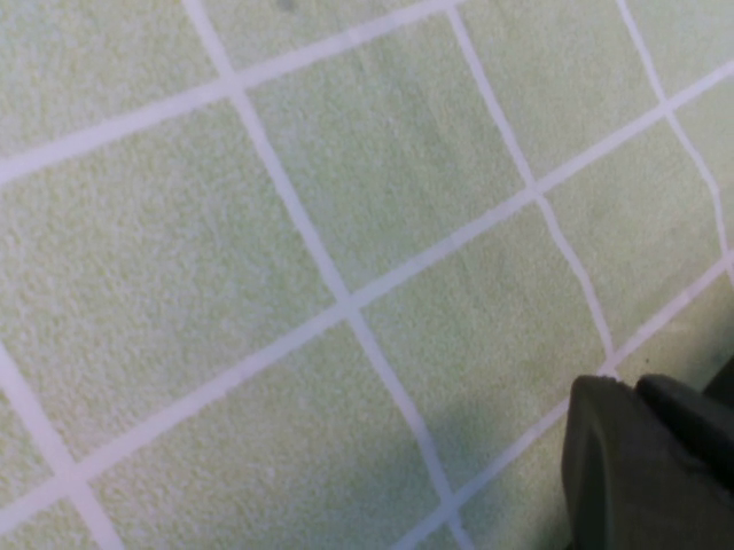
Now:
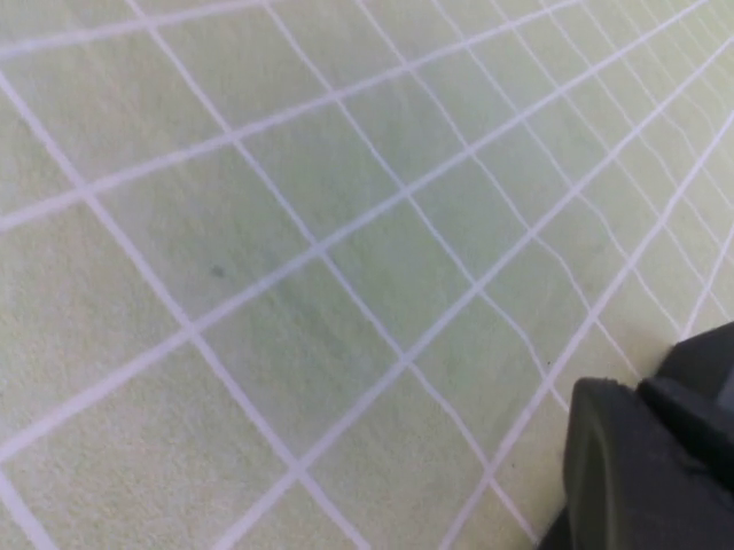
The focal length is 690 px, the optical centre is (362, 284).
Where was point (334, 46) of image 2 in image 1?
out of view
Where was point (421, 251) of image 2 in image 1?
[599, 39]
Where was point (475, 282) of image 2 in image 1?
[665, 100]
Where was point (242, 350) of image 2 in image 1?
[301, 127]
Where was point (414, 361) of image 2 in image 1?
[546, 194]
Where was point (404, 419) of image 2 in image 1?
[511, 271]
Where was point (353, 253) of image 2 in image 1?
[498, 21]
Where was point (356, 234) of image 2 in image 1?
out of view
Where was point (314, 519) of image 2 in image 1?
[354, 377]
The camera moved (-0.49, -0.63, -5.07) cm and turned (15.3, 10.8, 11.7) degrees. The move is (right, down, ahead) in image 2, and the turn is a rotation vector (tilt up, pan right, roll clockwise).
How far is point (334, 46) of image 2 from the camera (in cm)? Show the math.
Match in image 1: out of view, so can't triangulate
Estimated depth ≈ 24.2 cm
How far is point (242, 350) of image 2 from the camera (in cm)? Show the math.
Match in image 1: (301, 127)
Lens distortion: small
Without the rotation = (301, 127) rotated by (-15.3, -10.8, -11.7) degrees = (156, 340)
Shift in x = 156 - 242 = -86 px
Pixels from centre = 156 - 362 = -206 px
Depth = (focal length · move right - pixels from centre · move ahead) / shift = (690 · (-0.49) - (-206) · (-5.07)) / (-86) = (-338.1 - 1044.42) / (-86) = -1382.52 / (-86) = 16.1 cm
